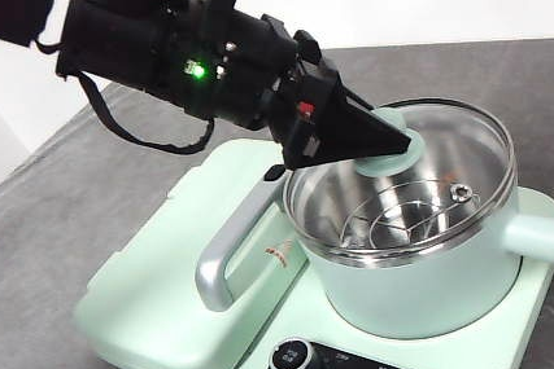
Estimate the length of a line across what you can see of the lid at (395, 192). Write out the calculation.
True size ≈ 15.2 cm
Endpoints: (316, 251), (494, 119)
Apparent size = √((494 − 316)² + (251 − 119)²) = 222 px
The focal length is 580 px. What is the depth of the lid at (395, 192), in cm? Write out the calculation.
Depth = focal length × true size ÷ apparent size = 580 × 15.2 ÷ 222 = 39.7 cm
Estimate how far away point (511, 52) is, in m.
0.718
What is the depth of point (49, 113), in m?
1.384
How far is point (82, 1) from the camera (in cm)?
29.6
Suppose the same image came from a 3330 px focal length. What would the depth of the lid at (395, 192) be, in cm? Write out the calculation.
Depth = focal length × true size ÷ apparent size = 3330 × 15.2 ÷ 222 = 228.0 cm
